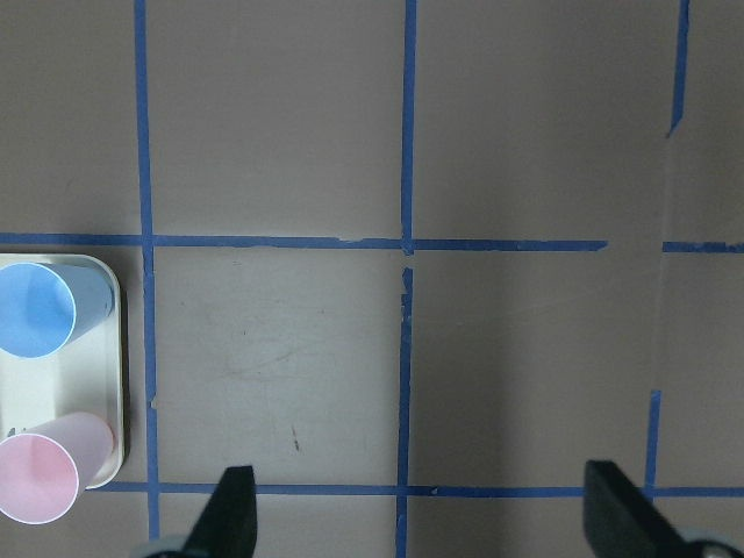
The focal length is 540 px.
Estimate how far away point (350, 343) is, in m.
0.51
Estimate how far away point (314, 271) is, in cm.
49.6
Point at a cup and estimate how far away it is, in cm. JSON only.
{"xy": [52, 459], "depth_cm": 46.5}
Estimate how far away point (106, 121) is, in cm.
47.6
